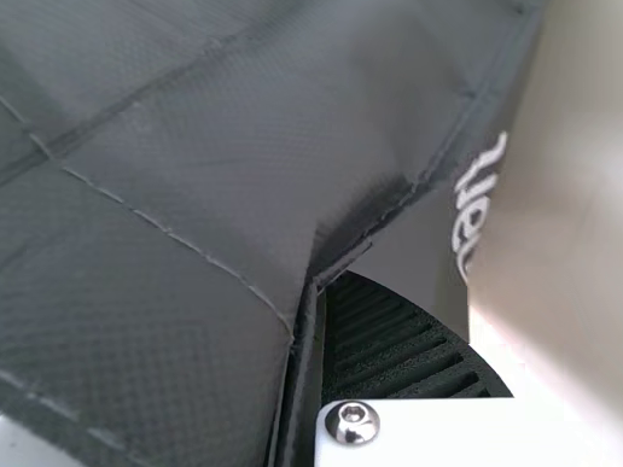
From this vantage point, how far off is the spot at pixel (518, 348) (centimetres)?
27.7 centimetres from the camera.
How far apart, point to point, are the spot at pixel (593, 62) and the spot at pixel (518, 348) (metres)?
0.179 metres or so.
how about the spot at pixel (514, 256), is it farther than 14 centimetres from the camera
yep
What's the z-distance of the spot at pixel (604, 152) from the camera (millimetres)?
262 millimetres.
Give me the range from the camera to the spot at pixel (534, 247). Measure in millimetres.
The spot at pixel (534, 247) sits about 284 millimetres away.
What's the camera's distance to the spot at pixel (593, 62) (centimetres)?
Close to 28.0 centimetres.
